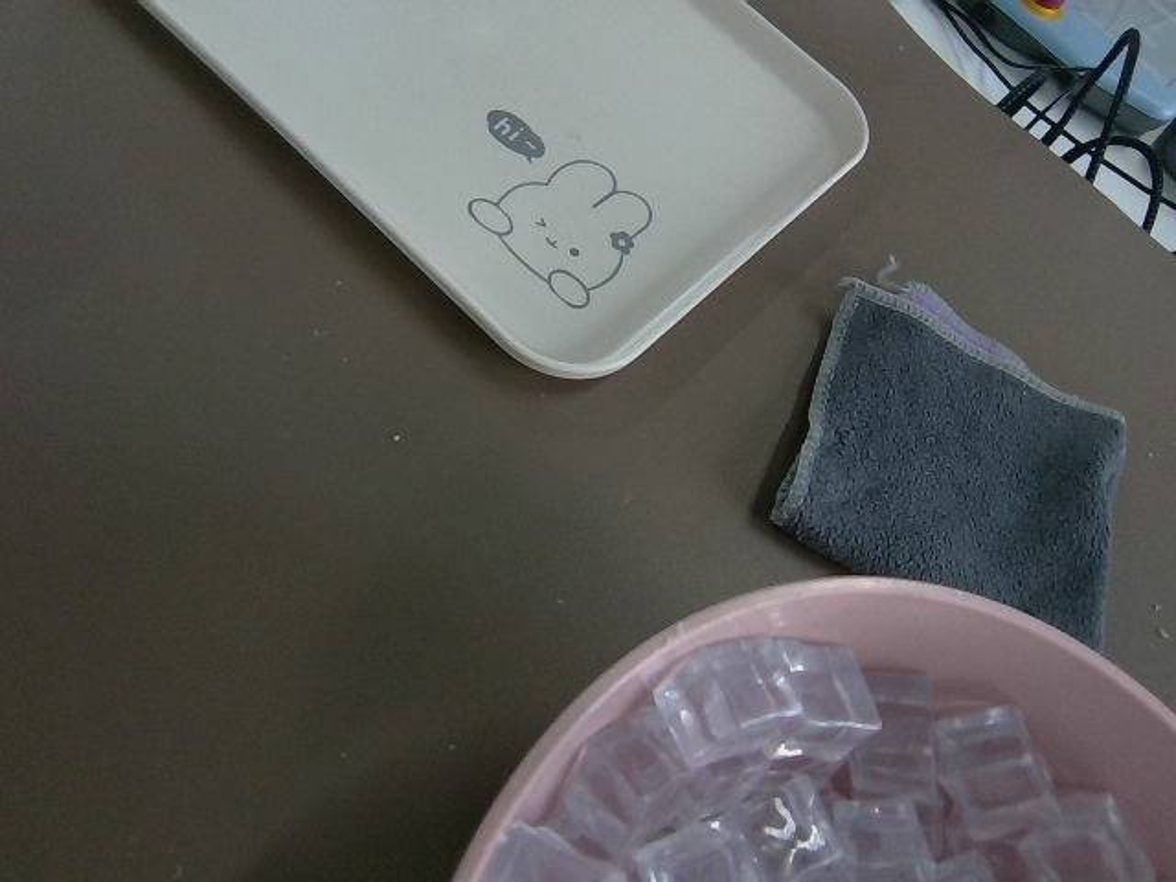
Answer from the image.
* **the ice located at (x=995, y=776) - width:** 2.4 centimetres
